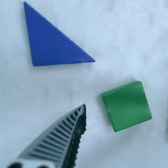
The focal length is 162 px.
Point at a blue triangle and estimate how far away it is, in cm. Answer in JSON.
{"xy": [50, 43], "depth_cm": 12.6}
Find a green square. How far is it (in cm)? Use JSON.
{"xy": [126, 106], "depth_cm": 14.0}
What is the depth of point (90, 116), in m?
0.146
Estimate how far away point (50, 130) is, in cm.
9.5
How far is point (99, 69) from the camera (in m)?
0.140
